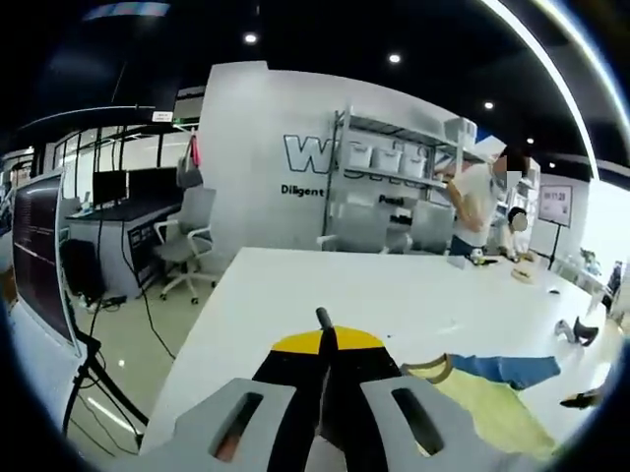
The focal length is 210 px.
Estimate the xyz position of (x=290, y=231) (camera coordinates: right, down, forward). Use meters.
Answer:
(-0.372, -0.049, 2.640)

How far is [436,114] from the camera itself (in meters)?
2.54

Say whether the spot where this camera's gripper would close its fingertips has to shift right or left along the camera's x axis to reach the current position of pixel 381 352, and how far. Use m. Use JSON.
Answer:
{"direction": "right", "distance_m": 0.028}

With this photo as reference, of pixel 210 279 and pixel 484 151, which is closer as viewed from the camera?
pixel 210 279

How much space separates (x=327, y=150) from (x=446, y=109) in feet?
7.31

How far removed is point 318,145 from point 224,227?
1.56 meters

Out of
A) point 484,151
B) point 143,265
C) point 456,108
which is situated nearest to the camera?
point 143,265

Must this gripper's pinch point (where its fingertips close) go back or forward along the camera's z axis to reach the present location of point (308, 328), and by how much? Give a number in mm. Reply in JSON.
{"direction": "forward", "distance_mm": 343}

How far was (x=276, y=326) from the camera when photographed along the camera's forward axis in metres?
0.46

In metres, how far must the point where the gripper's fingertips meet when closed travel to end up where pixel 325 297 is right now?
0.51

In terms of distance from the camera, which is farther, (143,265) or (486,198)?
(143,265)

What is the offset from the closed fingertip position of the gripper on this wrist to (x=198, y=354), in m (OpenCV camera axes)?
(-0.247, 0.194, 0.199)

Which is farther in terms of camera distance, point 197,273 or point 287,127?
point 287,127

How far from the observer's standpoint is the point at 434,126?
101.59 inches

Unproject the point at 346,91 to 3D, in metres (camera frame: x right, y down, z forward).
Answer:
(0.343, -1.907, 2.289)

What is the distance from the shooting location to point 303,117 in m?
2.30

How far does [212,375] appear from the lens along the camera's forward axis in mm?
286

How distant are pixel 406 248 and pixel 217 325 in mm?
1798

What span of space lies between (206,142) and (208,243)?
129.9 cm

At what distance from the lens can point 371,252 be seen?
6.223 feet

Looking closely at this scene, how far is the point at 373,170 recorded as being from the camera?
6.497ft

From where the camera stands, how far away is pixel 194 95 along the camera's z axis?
2298 millimetres

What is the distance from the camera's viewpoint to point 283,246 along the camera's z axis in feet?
8.75

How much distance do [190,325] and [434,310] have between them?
1.59 metres

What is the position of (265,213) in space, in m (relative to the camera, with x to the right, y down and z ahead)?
(-0.679, -0.267, 2.520)

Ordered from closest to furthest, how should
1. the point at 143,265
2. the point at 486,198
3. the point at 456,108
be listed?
1. the point at 486,198
2. the point at 143,265
3. the point at 456,108

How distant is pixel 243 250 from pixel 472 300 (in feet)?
3.28
